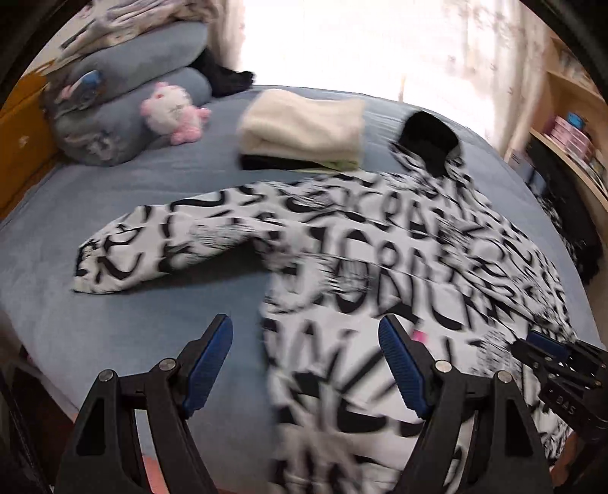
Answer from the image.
How far does the camera sit from pixel (279, 364) (centimetres)? ~20.2 cm
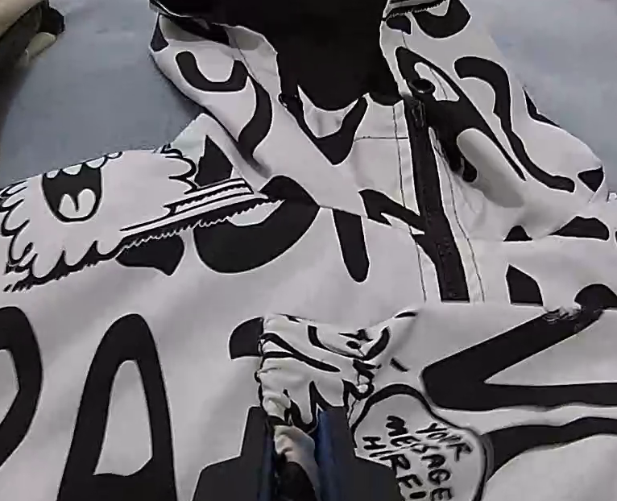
How far does the camera sit from pixel (275, 111) (centimetres)? ~24.8 cm
